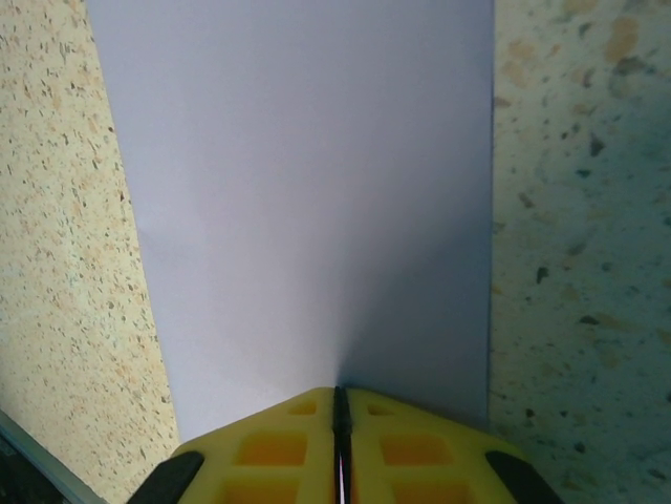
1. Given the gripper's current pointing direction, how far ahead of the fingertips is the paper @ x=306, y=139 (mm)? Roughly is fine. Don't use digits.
eleven millimetres
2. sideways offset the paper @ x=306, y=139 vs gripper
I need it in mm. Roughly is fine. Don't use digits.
left by seven millimetres
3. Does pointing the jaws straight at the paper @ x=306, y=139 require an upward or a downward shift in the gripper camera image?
up
